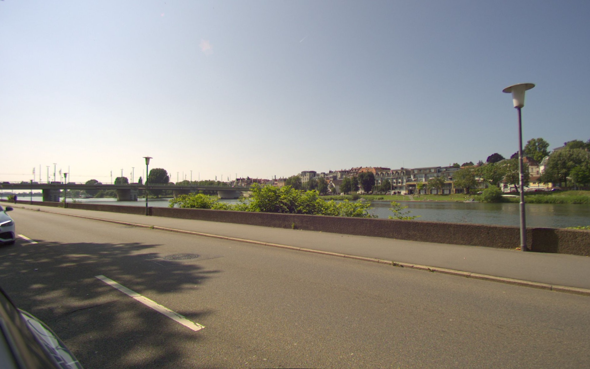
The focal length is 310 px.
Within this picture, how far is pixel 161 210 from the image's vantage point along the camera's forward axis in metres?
19.9

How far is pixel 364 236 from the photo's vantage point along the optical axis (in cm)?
1015

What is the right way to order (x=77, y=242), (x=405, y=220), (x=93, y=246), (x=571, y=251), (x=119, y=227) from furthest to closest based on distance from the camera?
(x=119, y=227) > (x=405, y=220) > (x=77, y=242) > (x=93, y=246) > (x=571, y=251)

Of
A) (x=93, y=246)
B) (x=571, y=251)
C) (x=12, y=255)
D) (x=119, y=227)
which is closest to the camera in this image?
(x=571, y=251)

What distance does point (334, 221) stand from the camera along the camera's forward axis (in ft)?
36.2

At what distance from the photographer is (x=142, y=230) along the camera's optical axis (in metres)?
14.0

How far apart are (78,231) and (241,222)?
710 centimetres

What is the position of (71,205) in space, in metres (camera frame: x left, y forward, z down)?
(24.06, 33.74, 2.37)

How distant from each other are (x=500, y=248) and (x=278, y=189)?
9.83m

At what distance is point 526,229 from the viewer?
728 centimetres

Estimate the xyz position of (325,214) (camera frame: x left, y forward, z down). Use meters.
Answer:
(-1.48, 12.99, 1.29)

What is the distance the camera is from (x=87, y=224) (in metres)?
17.5

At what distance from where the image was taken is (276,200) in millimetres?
13907

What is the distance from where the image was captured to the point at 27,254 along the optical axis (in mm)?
7616

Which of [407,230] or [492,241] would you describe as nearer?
[492,241]

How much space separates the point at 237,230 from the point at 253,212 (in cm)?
196

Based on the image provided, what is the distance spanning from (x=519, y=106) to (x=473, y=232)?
3215 mm

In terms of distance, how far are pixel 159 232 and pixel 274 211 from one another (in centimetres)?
499

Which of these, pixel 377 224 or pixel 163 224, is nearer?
pixel 377 224

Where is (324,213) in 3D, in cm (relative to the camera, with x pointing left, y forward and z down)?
(-141, 1266, 121)

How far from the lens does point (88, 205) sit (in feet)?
98.2

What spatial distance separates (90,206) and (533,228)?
109 ft
